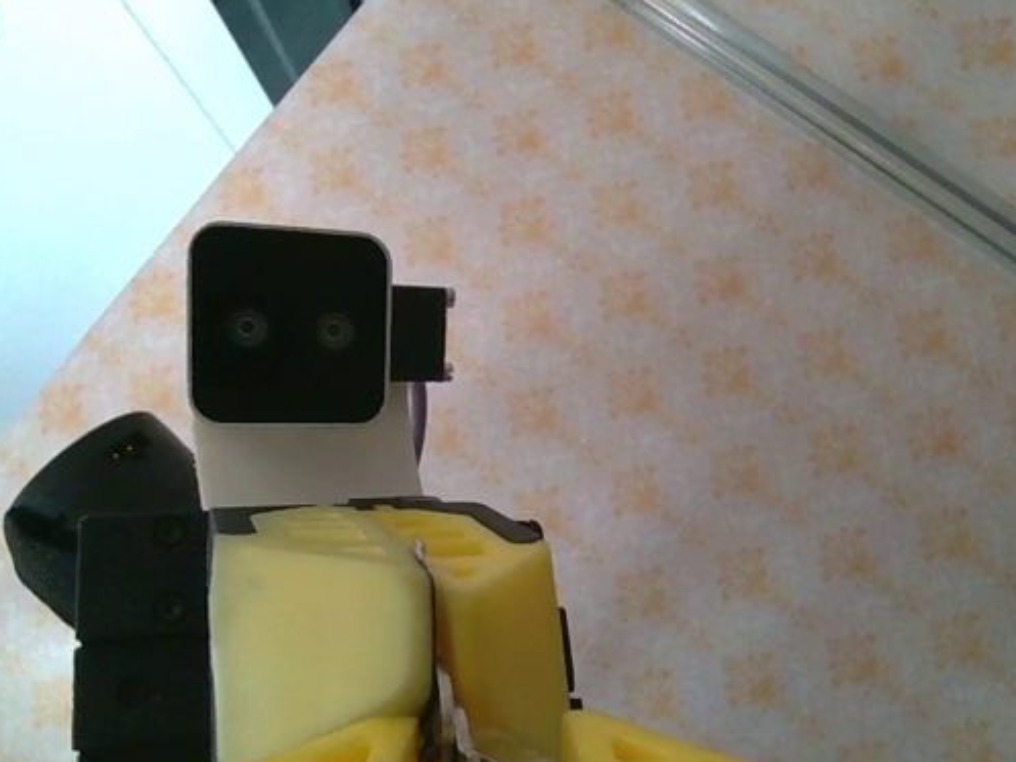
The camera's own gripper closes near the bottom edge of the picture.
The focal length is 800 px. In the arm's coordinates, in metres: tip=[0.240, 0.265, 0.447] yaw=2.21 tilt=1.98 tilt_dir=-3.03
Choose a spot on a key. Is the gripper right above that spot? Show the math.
Key: at (465, 750)
Spot straight below the gripper: (491, 749)
Offset right in the picture ≈ -0.003 m
Offset up in the picture ≈ 0.005 m
Picture right, in the arm's axes = (cos(yaw), sin(yaw)) = (cos(2.21), sin(2.21)) = (-0.597, 0.803)
Picture up, in the arm's axes = (-sin(yaw), cos(yaw)) = (-0.803, -0.597)
Move = offset right × picture right + offset up × picture up = -0.003 × (-0.597, 0.803) + 0.005 × (-0.803, -0.597) = (-0.002, -0.005) m
Goal = tip + move = (0.240, 0.265) + (-0.002, -0.005) = (0.238, 0.260) m
Length of the move = √((-0.002)² + (-0.005)²) = 0.005 m
Lined up (within 0.02 m)? 0.005 < 0.02, so yes
